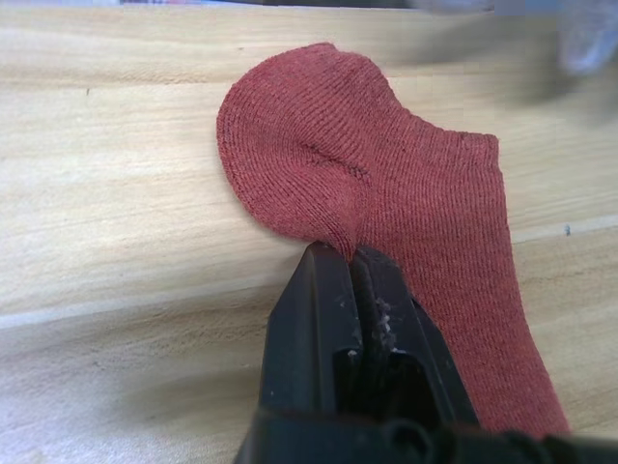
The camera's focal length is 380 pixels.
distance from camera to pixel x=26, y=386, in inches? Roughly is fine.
Pixel x=26, y=386 sits about 4 inches away.
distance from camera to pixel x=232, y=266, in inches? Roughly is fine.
Pixel x=232, y=266 sits about 4 inches away.
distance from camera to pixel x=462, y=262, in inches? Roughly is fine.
Pixel x=462, y=262 sits about 4 inches away.
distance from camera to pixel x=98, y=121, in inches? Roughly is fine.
Pixel x=98, y=121 sits about 5 inches away.
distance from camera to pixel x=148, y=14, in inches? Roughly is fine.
Pixel x=148, y=14 sits about 5 inches away.
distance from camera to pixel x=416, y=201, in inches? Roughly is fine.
Pixel x=416, y=201 sits about 4 inches away.
